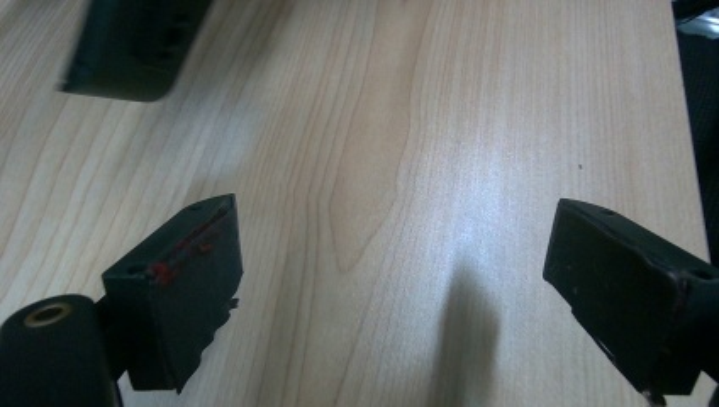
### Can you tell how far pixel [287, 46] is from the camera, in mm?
Approximately 154 millimeters.

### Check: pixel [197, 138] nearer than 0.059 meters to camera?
Nope.

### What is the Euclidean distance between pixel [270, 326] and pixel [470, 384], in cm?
Approximately 6.3 centimeters.

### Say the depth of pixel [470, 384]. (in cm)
Approximately 10.9 centimeters.

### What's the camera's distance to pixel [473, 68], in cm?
Approximately 15.5 centimeters.

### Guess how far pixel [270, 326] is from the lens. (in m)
Approximately 0.112 meters.

